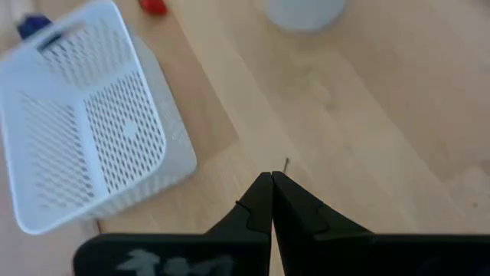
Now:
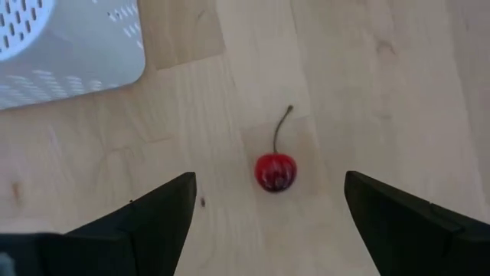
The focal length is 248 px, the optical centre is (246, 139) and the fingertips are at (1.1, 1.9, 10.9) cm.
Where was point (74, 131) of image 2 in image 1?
[165, 212]
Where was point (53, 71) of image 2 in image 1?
[160, 175]
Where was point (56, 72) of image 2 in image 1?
[161, 175]
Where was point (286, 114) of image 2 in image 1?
[286, 163]
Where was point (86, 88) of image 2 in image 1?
[169, 182]
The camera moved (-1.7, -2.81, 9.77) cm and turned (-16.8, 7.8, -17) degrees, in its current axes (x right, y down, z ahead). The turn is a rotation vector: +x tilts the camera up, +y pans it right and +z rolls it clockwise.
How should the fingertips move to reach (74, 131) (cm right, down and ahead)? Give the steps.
Match in image 1: (165, 212)
Lens distortion: small
With the camera's turn undone = (165, 212) rotated by (16.8, -7.8, 17) degrees = (121, 108)
Parallax in x = 121 - 74 = 47 px
Pixels from centre = 121 - 246 = -125 px
Depth = (focal length · move right - pixels from centre · move ahead) / parallax = (248 · (-1.7) - (-125) · 9.77) / 47 = (-421.6 - (-1221.25)) / 47 = 799.65 / 47 = 17.0 cm
Right of the camera = (x - centre x) · depth / focal length = (74 - 246) · 17.0 / 248 = -11.8 cm
Down from the camera = (y - centre y) · depth / focal length = (131 - 139) · 17.0 / 248 = -0.5 cm
From the fingertips = (right, down, depth) - fingertips = (-11.8, -0.5, 17.0) - (1.1, 1.9, 10.9) = (-12.9, -2.4, 6.1) cm
Between the fingers? no
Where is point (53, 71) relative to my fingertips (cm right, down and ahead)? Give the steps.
Match in image 1: (160, 175)
Lens distortion: small
With the camera's turn undone = (160, 175) rotated by (16.8, -7.8, 17) degrees = (122, 68)
Parallax in x = 122 - 53 = 69 px
Pixels from centre = 122 - 246 = -124 px
Depth = (focal length · move right - pixels from centre · move ahead) / parallax = (248 · (-1.7) - (-124) · 9.77) / 69 = (-421.6 - (-1211.48)) / 69 = 789.88 / 69 = 11.4 cm
Right of the camera = (x - centre x) · depth / focal length = (53 - 246) · 11.4 / 248 = -8.9 cm
Down from the camera = (y - centre y) · depth / focal length = (71 - 139) · 11.4 / 248 = -3.1 cm
From the fingertips = (right, down, depth) - fingertips = (-8.9, -3.1, 11.4) - (1.1, 1.9, 10.9) = (-10.0, -5.0, 0.5) cm
Between the fingers? no
